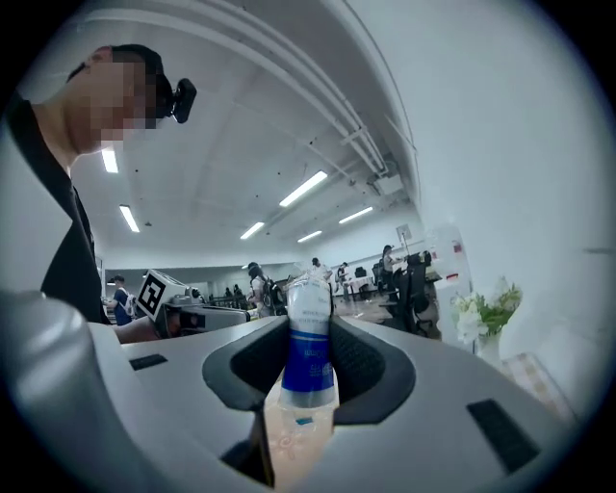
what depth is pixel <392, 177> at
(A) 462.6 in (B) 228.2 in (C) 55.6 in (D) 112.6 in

(D)

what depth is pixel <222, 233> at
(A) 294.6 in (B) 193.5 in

(B)

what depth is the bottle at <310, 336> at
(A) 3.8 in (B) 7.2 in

(A)

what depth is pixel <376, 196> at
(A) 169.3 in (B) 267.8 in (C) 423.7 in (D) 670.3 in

(A)

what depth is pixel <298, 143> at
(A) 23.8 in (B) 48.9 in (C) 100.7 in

(C)

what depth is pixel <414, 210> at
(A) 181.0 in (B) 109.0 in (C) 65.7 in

(A)

